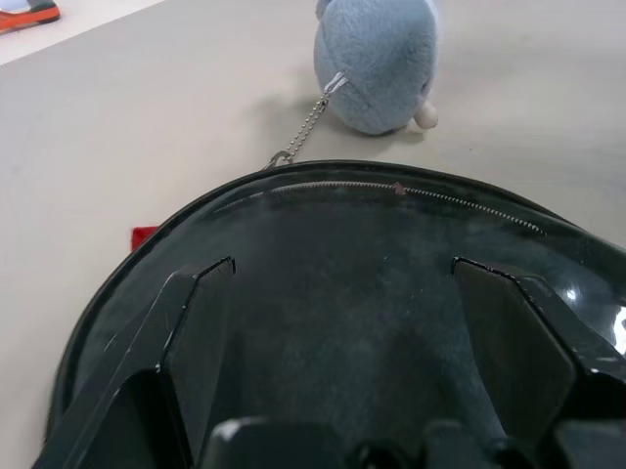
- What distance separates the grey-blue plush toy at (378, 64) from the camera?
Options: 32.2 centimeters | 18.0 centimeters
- 18.0 centimeters
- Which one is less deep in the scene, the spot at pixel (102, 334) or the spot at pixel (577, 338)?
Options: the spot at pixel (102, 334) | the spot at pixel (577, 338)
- the spot at pixel (577, 338)
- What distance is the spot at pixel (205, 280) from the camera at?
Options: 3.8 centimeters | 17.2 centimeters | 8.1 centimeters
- 8.1 centimeters
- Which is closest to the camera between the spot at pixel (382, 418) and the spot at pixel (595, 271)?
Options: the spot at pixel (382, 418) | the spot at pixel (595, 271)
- the spot at pixel (382, 418)
